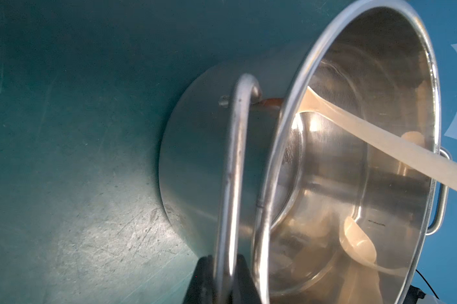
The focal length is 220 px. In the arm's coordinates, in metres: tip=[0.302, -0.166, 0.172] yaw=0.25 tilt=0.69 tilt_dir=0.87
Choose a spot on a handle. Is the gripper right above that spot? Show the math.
Handle: at (235, 148)
Going straight down, the gripper lands at: (141, 165)
Offset right in the image: about -0.002 m
Offset up in the image: about 0.043 m
Image right, in the arm's axes = (cos(yaw), sin(yaw)) = (cos(0.25), sin(0.25)) = (0.969, 0.247)
Image up, in the arm's axes = (-sin(yaw), cos(yaw)) = (-0.247, 0.969)
Move = offset right * image right + offset up * image up = -0.002 * (0.969, 0.247) + 0.043 * (-0.247, 0.969) = (-0.013, 0.041) m
Target = tip + move = (0.302, -0.166) + (-0.013, 0.041) = (0.289, -0.125) m
Length of the move = sqrt((-0.013)^2 + 0.041^2) = 0.043 m
Lined up (within 0.02 m)? 0.043 >= 0.02, so no
